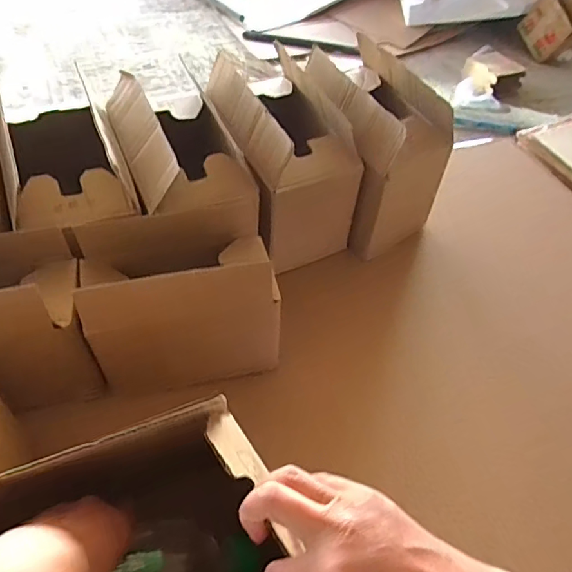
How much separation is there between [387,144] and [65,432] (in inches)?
19.75

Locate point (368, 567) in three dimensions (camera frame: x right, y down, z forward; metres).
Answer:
(0.040, 0.138, 0.249)

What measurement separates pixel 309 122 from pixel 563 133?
58.0cm

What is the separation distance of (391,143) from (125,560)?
1.669 feet

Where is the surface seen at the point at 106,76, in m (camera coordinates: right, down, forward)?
(-0.853, -0.997, 2.426)

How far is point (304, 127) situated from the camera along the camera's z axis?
0.738 meters

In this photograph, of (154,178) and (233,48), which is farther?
(233,48)

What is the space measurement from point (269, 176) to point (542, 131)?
2.275ft

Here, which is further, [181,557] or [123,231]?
[123,231]

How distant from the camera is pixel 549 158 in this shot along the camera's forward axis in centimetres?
97.3

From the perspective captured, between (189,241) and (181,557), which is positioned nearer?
(181,557)

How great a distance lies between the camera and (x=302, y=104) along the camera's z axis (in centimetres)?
72.8

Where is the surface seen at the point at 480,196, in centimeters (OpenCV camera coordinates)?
(43.6, -20.2, 114.7)

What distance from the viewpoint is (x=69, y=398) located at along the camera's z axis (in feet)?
1.851

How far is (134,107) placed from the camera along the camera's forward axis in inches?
24.44

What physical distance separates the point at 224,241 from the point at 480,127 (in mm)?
2194

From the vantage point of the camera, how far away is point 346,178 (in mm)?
648

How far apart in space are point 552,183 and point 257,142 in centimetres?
61.9

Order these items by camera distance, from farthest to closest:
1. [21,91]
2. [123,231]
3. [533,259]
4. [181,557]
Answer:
[21,91] → [533,259] → [123,231] → [181,557]

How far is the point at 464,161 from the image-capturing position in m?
1.160

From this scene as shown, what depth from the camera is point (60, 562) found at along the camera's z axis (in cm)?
26.0

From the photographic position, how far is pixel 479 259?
1.210 meters

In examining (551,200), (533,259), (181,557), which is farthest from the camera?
(533,259)
